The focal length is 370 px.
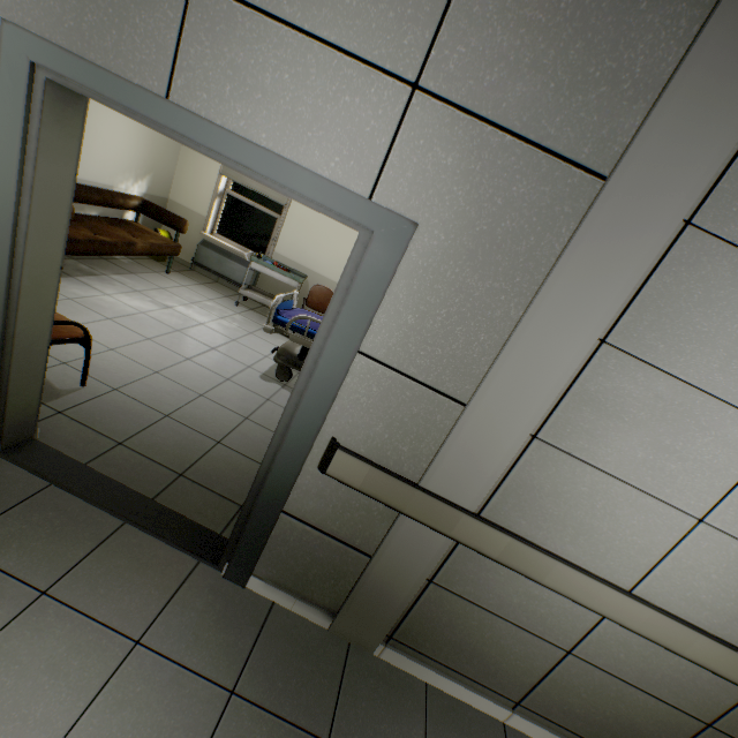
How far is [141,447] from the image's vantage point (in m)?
2.74

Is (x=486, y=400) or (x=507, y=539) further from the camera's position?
(x=507, y=539)

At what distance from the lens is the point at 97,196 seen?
16.7ft

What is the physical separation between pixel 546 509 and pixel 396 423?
81 centimetres

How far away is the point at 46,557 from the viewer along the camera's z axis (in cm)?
187

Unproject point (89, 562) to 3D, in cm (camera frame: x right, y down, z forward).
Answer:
(-146, 101, 193)

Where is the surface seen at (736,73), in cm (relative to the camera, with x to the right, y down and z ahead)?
(116, -94, 117)

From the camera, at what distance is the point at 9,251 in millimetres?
1779

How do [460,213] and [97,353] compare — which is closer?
[460,213]

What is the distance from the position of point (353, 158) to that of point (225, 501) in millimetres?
2351

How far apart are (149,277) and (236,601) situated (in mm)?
5265

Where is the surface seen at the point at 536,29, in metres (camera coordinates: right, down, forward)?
(0.57, -1.14, 1.24)

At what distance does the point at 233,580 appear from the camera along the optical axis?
85.0 inches

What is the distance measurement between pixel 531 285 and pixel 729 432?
1015 mm

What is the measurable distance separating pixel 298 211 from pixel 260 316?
193cm

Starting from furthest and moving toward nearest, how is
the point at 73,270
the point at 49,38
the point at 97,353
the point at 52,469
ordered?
1. the point at 73,270
2. the point at 97,353
3. the point at 52,469
4. the point at 49,38

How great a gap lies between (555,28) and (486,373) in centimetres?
122

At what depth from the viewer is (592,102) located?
1.27m

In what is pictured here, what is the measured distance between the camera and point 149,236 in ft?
18.5

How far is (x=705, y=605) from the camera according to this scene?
174 cm

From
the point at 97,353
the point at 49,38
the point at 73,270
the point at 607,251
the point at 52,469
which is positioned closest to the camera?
the point at 607,251

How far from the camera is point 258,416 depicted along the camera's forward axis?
374 centimetres
